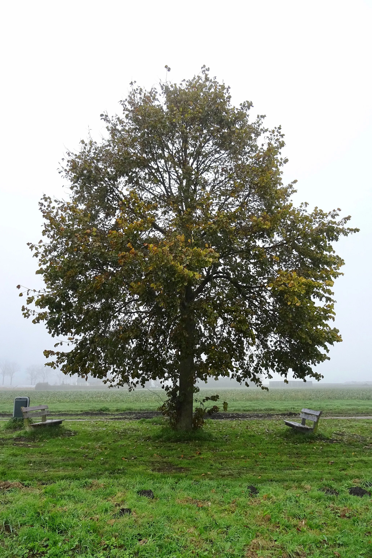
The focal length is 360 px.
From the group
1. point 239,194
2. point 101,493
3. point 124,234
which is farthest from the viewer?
point 239,194

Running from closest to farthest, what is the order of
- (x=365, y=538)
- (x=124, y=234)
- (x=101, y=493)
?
(x=365, y=538) < (x=101, y=493) < (x=124, y=234)

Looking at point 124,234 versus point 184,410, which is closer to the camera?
point 124,234

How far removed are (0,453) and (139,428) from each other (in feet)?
19.9

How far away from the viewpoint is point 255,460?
394 inches

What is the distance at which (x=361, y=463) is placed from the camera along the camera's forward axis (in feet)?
32.1

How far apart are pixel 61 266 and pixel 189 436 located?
24.0 ft

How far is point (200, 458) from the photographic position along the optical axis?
10133 mm

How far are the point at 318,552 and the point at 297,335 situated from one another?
23.5 ft

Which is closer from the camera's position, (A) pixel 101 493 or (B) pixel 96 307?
(A) pixel 101 493

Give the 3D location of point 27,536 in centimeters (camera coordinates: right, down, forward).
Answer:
(-231, 377, 526)

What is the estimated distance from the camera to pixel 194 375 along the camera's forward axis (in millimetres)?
12172

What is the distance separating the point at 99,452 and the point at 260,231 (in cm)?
846

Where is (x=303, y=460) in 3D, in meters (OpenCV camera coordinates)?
(3.31, 5.12, 10.16)

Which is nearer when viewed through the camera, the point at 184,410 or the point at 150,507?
the point at 150,507

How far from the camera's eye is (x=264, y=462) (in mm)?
9891

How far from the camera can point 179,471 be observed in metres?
8.88

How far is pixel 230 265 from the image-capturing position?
11867 millimetres

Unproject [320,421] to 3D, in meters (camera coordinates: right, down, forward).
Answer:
(6.64, 7.02, 17.69)

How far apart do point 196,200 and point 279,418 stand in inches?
493

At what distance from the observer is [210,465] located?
9422mm

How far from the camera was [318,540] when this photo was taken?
543 cm

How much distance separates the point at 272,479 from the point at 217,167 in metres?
11.1
